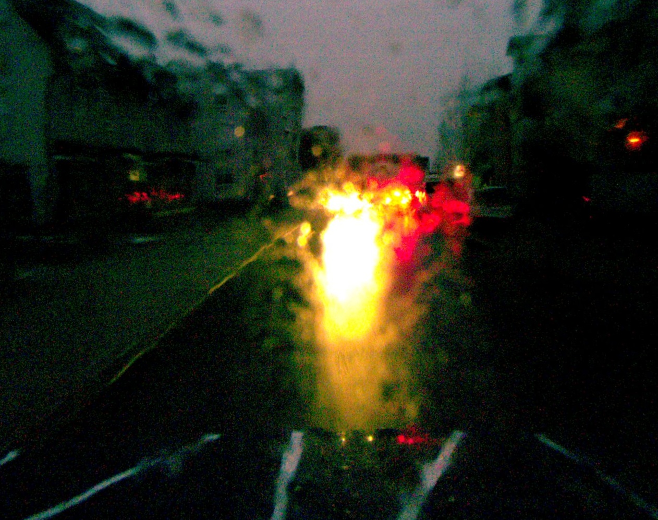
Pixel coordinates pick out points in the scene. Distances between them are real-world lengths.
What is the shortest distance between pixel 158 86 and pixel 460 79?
16.8 metres

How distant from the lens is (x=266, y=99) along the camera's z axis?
38920mm

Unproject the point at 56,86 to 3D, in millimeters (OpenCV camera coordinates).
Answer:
(-11147, -6962, 17876)

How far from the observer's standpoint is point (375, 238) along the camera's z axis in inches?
681

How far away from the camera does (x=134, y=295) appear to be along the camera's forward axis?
7.61 meters

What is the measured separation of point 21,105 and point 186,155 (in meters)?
12.7

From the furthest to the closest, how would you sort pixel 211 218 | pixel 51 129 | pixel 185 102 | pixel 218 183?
pixel 218 183
pixel 185 102
pixel 211 218
pixel 51 129

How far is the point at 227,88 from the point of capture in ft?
119

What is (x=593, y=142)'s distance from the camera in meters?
17.6

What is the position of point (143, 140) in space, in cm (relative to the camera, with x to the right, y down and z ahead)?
(-1029, -654, 2489)

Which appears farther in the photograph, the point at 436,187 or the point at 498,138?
the point at 436,187

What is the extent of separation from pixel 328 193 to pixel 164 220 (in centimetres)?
3123

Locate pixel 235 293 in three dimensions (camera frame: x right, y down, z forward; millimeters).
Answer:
(-1591, 550, 8003)

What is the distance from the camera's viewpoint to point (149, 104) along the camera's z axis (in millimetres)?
25230

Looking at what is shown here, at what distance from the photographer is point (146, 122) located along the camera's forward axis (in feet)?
82.1

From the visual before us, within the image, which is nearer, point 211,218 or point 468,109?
point 468,109

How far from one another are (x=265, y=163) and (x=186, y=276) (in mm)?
29590

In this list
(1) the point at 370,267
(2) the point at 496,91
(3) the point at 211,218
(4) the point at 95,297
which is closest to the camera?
(4) the point at 95,297

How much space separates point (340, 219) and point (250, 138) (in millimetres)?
12412

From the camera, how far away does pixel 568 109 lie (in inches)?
787

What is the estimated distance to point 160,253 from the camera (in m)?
12.8

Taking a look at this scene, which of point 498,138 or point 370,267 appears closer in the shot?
point 370,267

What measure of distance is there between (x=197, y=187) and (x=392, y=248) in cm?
2724
